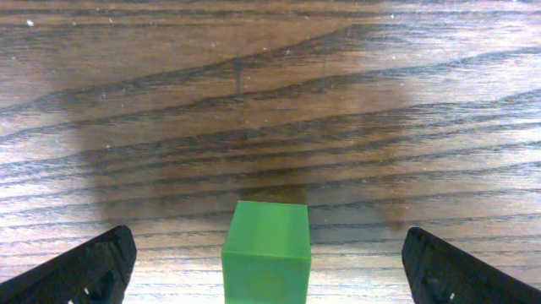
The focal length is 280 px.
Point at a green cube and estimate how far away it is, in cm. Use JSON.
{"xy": [265, 252], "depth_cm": 7.9}
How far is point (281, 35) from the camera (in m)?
0.078
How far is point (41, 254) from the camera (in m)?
0.123
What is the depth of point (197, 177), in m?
0.100
